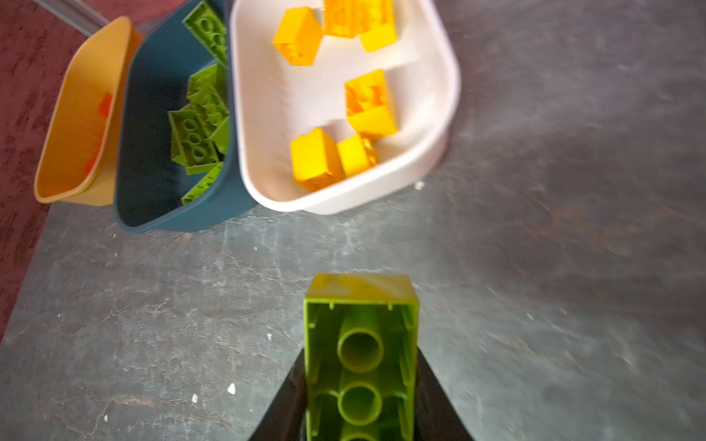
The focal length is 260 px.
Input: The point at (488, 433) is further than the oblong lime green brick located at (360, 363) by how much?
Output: 0.091m
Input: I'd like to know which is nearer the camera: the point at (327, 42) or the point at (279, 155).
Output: the point at (279, 155)
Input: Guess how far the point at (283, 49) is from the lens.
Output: 0.272m
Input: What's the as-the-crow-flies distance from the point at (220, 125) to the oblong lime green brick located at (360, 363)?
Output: 0.260m
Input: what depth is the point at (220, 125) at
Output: 0.258m
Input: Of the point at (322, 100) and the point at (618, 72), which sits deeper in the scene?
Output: the point at (322, 100)
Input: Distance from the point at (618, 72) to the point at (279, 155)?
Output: 0.257m
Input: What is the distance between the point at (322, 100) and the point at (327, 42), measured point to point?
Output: 0.067m
